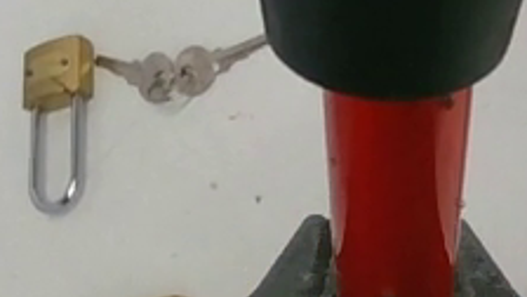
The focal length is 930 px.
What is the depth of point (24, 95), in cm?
38.2
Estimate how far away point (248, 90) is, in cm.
35.4
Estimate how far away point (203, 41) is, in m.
0.37
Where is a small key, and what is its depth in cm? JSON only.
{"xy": [201, 62], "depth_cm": 36.4}
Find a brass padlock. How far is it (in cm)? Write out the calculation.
Position in the image: (59, 67)
Edge pixels: (58, 38), (58, 213)
Span in the image = 213 - 38 = 175 px
Physical span: about 7.3 cm
Depth = focal length * physical span / span in the image = 930 * 7.3 / 175 = 38.8 cm
